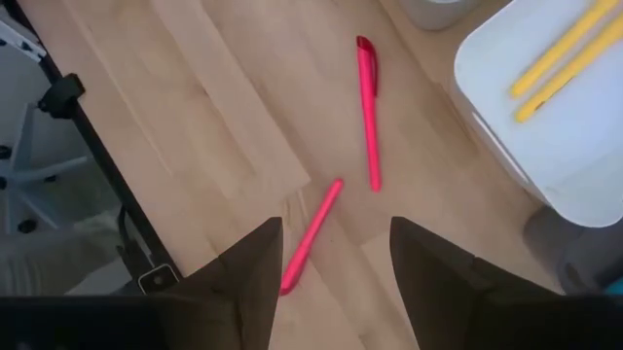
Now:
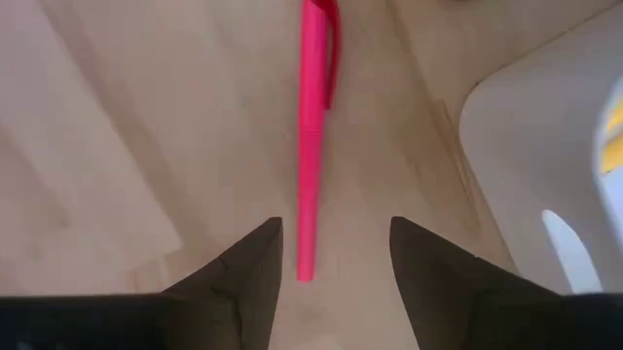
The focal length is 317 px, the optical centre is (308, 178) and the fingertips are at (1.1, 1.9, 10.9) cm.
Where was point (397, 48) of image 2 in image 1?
[408, 59]
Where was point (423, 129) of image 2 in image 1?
[430, 99]
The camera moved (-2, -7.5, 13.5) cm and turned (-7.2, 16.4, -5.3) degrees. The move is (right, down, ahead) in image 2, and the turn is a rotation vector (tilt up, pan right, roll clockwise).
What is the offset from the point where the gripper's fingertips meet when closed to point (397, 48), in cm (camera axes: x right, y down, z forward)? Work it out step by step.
In image 1: (408, 59)
Lens distortion: small
Corrected for the turn = (408, 59) rotated by (7.2, -16.4, 5.3) degrees = (329, 25)
Disparity in x = 329 − 397 = -68 px
Pixels from centre = 329 − 308 = 21 px
Depth = (focal length × move right − pixels from centre × move ahead) / disparity = (317 × (-2) − 21 × 13.5) / (-68) = (-634 − 283.5) / (-68) = -917.5 / (-68) = 13.5 cm
Right of the camera = (x − centre x) × depth / focal length = (397 − 308) × 13.5 / 317 = 3.8 cm
Down from the camera = (y − centre y) × depth / focal length = (48 − 178) × 13.5 / 317 = -5.5 cm
Offset = (right, down, depth) − fingertips = (3.8, -5.5, 13.5) − (1.1, 1.9, 10.9) = (2.7, -7.4, 2.6) cm
Between the fingers? no
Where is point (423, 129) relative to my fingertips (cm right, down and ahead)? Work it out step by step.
In image 1: (430, 99)
Lens distortion: small
Corrected for the turn = (430, 99) rotated by (7.2, -16.4, 5.3) degrees = (345, 69)
Disparity in x = 345 − 423 = -78 px
Pixels from centre = 345 − 308 = 37 px
Depth = (focal length × move right − pixels from centre × move ahead) / disparity = (317 × (-2) − 37 × 13.5) / (-78) = (-634 − 499.5) / (-78) = -1133.5 / (-78) = 14.5 cm
Right of the camera = (x − centre x) × depth / focal length = (423 − 308) × 14.5 / 317 = 5.3 cm
Down from the camera = (y − centre y) × depth / focal length = (129 − 178) × 14.5 / 317 = -2.2 cm
Offset = (right, down, depth) − fingertips = (5.3, -2.2, 14.5) − (1.1, 1.9, 10.9) = (4.2, -4.1, 3.6) cm
Between the fingers? no
